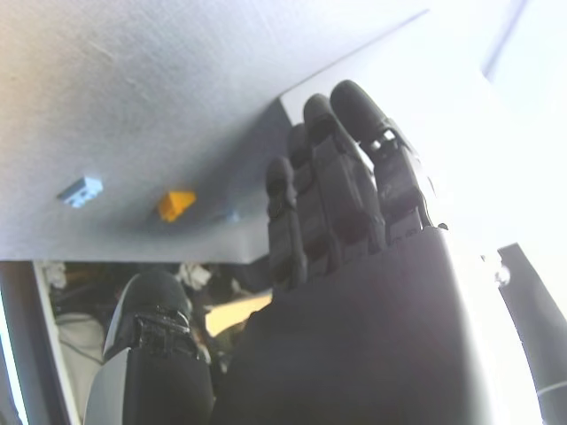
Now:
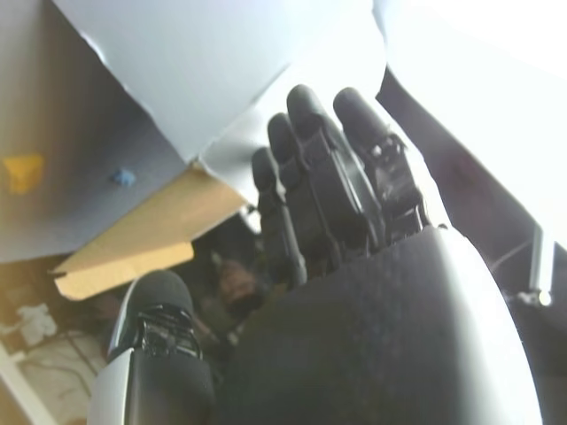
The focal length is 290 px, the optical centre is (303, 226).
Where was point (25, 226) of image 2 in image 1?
[144, 237]
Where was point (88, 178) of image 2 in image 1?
[209, 212]
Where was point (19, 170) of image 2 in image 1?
[179, 204]
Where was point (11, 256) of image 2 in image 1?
[118, 257]
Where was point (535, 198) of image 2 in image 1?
out of view
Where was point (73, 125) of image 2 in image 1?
[229, 178]
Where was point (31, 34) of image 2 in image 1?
[249, 121]
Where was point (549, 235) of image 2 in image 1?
out of view
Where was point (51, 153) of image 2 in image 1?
[201, 193]
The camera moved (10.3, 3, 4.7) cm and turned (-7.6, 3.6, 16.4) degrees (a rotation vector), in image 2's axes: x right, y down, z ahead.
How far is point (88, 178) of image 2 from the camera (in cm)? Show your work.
Same point in image 1: (209, 212)
Lens distortion: small
With the camera's turn undone = (209, 212) rotated by (7.6, -3.6, -16.4) degrees = (182, 204)
Parallax in x = 182 - 88 = 94 px
Pixels from centre = 182 - 303 = -121 px
Depth = (focal length · move right - pixels from centre · move ahead) / parallax = (290 · 10.3 - (-121) · 4.7) / 94 = (2987 - (-568.7)) / 94 = 3555.7 / 94 = 37.8 cm
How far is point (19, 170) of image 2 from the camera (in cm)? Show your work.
Same point in image 1: (179, 204)
Lens distortion: small
With the camera's turn undone = (179, 204) rotated by (7.6, -3.6, -16.4) degrees = (149, 204)
Parallax in x = 149 - 19 = 130 px
Pixels from centre = 149 - 303 = -154 px
Depth = (focal length · move right - pixels from centre · move ahead) / parallax = (290 · 10.3 - (-154) · 4.7) / 130 = (2987 - (-723.8)) / 130 = 3710.8 / 130 = 28.5 cm
